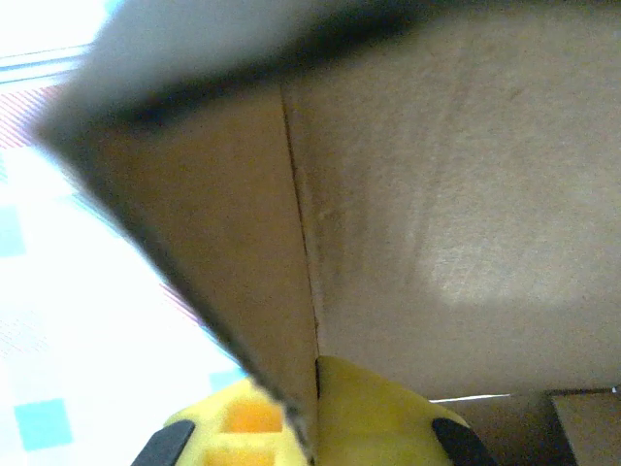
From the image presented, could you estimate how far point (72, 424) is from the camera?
2.207ft

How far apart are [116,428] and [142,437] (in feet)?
0.155

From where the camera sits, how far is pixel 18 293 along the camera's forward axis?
0.649m

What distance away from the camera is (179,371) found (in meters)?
0.667

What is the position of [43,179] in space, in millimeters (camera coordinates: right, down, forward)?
(-437, -92, 628)

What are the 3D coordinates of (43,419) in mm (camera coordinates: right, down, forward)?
(-467, 330, 672)

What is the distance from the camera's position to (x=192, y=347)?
2.179ft

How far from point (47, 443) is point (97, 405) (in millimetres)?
117

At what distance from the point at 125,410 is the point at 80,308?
0.198 metres

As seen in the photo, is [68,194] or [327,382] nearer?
[327,382]

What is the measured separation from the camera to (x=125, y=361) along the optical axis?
66.3 cm

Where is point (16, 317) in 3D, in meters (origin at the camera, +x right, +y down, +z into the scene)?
(-0.500, 0.145, 0.653)

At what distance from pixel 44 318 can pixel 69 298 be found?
2.31 inches

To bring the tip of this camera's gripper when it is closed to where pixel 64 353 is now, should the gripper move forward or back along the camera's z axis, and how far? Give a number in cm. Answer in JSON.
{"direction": "forward", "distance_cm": 56.8}

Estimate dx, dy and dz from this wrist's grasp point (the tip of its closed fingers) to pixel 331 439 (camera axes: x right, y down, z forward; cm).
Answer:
(0.3, -0.3, -3.3)

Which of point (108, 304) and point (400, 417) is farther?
point (108, 304)

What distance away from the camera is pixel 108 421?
673 mm

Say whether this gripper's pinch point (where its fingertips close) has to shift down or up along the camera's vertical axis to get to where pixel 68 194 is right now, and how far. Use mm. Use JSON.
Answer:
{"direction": "up", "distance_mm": 101}

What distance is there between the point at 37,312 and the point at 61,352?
82 mm

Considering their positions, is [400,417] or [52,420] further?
[52,420]

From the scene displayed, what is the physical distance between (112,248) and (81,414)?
30.5 cm

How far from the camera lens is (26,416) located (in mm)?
671

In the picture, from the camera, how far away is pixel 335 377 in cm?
7.9

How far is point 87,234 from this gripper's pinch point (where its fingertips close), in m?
0.662

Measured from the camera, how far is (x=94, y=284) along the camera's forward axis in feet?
2.130
